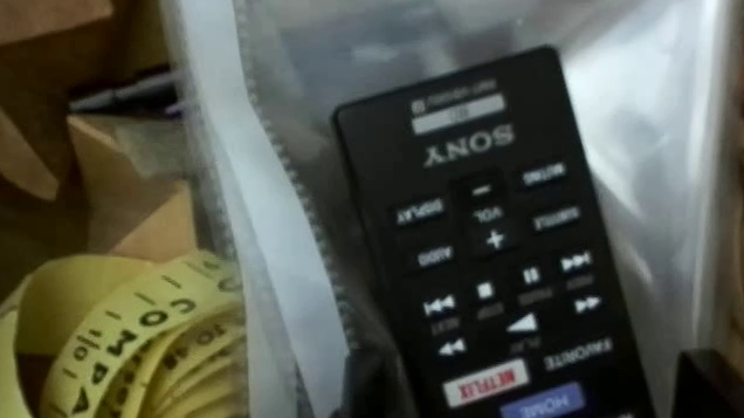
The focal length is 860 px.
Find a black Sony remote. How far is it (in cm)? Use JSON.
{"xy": [470, 176], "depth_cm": 15.4}
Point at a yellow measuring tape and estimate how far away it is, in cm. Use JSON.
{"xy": [132, 322], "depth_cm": 14.6}
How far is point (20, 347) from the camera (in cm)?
14.0
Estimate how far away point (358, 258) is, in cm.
15.7
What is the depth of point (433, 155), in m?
0.153
